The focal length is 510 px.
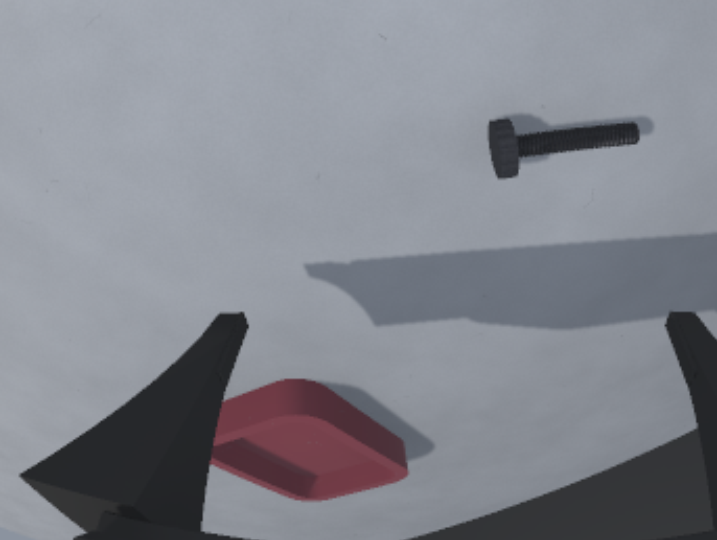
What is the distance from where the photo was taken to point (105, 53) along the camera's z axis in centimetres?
10.0

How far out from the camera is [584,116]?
0.115 m

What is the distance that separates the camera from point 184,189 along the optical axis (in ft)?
0.425

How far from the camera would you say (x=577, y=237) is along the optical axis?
14.7 cm

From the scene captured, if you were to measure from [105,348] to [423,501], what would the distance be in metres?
0.240

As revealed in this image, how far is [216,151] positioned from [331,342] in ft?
0.277

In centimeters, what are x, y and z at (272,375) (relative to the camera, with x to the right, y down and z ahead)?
(-3.4, 4.1, 19.5)

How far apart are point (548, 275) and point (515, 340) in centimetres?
3.7

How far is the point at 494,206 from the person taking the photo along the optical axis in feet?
0.450

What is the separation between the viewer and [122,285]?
15.5cm

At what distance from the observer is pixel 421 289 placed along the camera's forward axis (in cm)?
16.2

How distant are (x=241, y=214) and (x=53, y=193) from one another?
0.057 meters

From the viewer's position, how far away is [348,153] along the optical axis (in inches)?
4.87

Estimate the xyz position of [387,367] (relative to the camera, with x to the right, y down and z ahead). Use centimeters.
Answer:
(1.1, 3.8, 19.4)
